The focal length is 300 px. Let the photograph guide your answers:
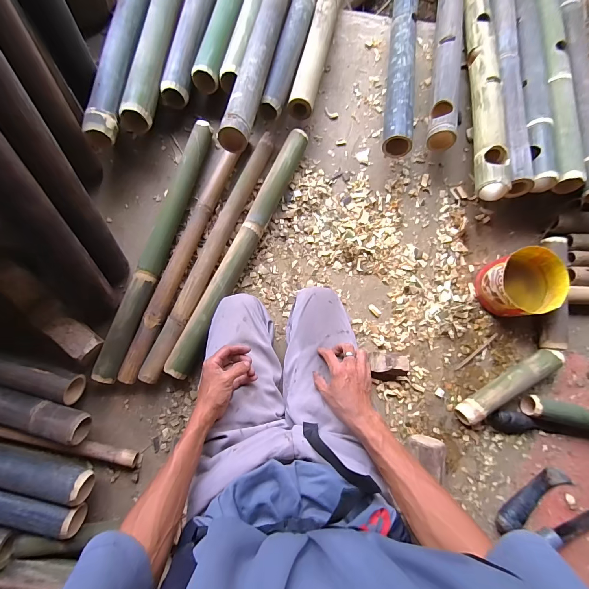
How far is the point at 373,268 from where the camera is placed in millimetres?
761

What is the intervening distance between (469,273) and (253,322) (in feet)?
1.837

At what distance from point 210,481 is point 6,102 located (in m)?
0.557

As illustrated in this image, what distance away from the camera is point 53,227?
474mm

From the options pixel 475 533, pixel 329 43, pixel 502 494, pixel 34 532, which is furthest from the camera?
pixel 329 43

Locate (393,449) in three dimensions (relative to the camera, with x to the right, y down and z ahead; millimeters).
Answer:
(134, 213, 414)

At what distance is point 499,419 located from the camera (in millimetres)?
699

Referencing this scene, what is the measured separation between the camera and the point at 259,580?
0.769ft

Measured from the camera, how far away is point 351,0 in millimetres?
1062

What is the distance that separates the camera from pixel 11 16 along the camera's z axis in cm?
46.1

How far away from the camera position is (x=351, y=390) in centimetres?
47.7

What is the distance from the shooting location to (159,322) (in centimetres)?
65.8

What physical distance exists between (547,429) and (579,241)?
45.4 centimetres

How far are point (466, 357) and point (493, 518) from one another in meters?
0.346

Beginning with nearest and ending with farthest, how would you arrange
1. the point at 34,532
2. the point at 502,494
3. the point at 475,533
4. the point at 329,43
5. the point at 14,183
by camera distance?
the point at 475,533 → the point at 14,183 → the point at 34,532 → the point at 502,494 → the point at 329,43

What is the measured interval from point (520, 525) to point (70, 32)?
52.64 inches

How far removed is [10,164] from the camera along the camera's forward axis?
0.379 m

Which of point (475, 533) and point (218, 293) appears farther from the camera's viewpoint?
point (218, 293)

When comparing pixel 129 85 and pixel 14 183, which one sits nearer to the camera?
pixel 14 183

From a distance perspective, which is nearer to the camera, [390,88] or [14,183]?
[14,183]

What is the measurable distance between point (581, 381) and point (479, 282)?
1.062 ft

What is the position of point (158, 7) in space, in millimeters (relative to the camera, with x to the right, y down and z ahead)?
(-322, -671, 717)

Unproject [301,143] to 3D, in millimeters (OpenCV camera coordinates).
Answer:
(13, -362, 745)
